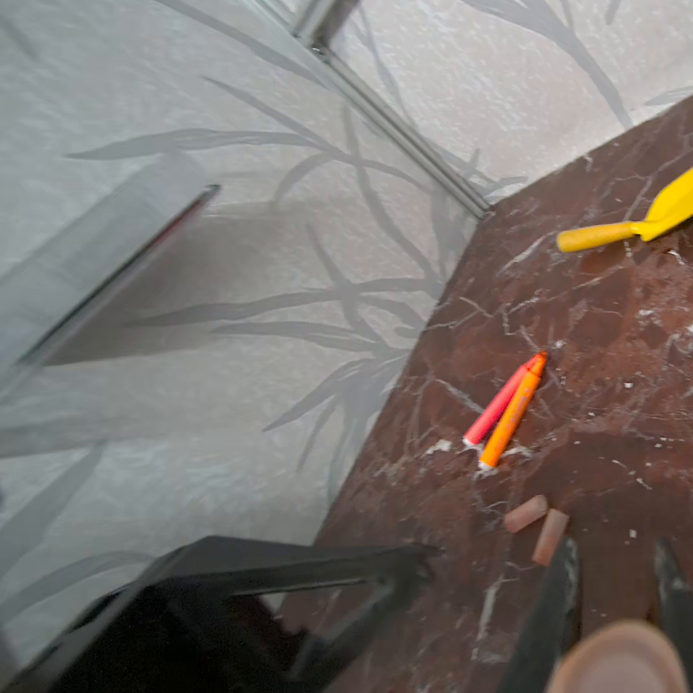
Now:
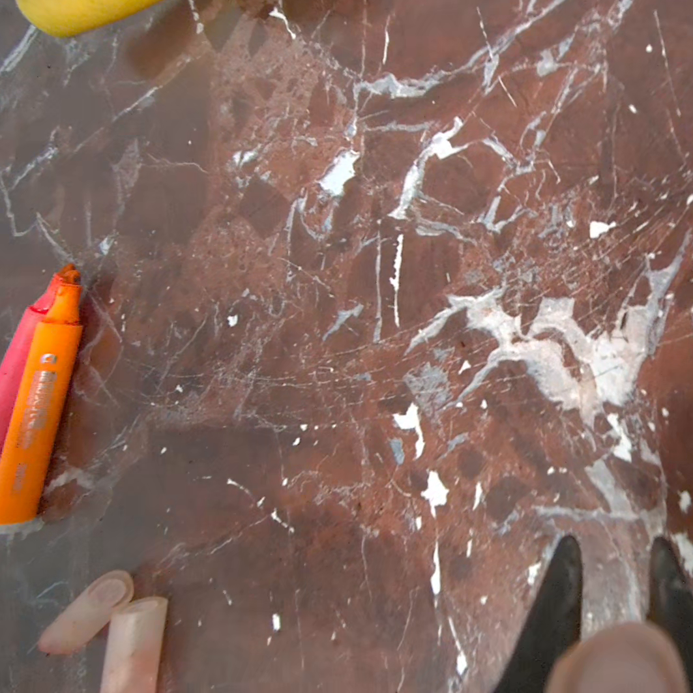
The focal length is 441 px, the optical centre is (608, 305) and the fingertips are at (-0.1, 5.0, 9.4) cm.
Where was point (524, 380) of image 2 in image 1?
out of view
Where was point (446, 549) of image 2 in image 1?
out of view
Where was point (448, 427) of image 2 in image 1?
out of view
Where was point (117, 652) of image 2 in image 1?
[549, 528]
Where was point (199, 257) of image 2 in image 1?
[613, 354]
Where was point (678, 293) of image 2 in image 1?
out of view
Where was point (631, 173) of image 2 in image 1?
out of view
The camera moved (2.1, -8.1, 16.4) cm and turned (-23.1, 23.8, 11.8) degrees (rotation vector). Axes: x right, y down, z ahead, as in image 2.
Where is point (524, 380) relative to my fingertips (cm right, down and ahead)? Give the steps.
In image 1: out of view, so can't triangulate
Depth ≈ 13.7 cm
Right of the camera = (x - centre x) * depth / focal length = (524 - 608) * 13.7 / 441 = -2.6 cm
Down from the camera = (y - centre y) * depth / focal length = (380 - 305) * 13.7 / 441 = 2.3 cm
Offset = (right, down, depth) - fingertips = (-2.6, 2.3, 13.7) - (-0.1, 5.0, 9.4) = (-2.5, -2.7, 4.3) cm
Between the fingers? no
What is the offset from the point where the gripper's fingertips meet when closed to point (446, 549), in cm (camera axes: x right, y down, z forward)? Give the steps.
In image 1: out of view, so can't triangulate
Depth ≈ 13.9 cm
Right of the camera ≈ -5.1 cm
Down from the camera ≈ 7.2 cm
Offset = (right, down, depth) - fingertips = (-5.1, 7.2, 13.9) - (-0.1, 5.0, 9.4) = (-5.0, 2.2, 4.5) cm
Between the fingers? no
